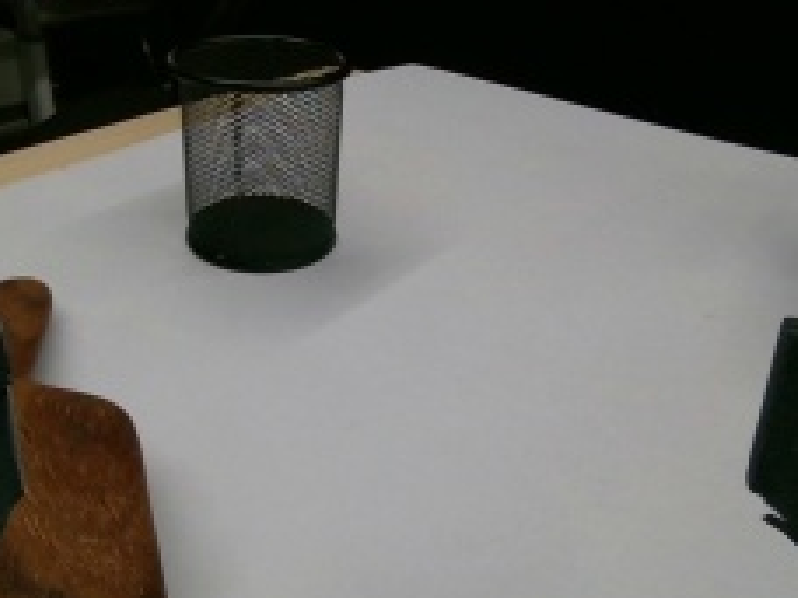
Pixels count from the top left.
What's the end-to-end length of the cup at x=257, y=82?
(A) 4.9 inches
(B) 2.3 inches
A
